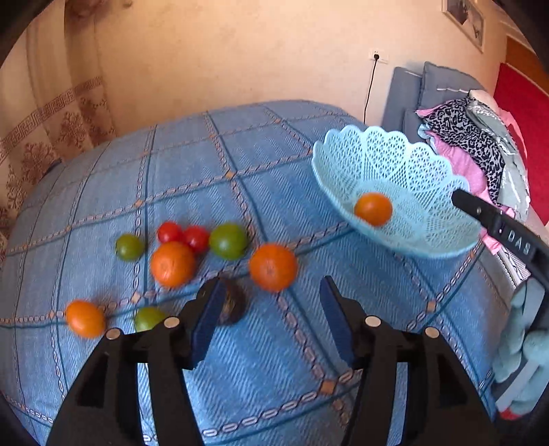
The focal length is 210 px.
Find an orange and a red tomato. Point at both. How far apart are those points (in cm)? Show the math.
Orange: at (273, 265), depth ≈ 14.9 cm
Red tomato: at (195, 236), depth ≈ 18.0 cm
Difference across the image ≈ 7.2 cm
Depth difference = 18.0 - 14.9 = 3.1 cm
Straight-line distance = √(difference across the image² + depth difference²) = √(7.2² + 3.1²) = 7.8 cm
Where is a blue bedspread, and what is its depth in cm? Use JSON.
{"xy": [271, 381], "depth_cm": 12.4}
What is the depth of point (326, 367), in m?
0.132
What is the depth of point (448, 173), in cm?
21.0
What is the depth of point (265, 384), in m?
0.123
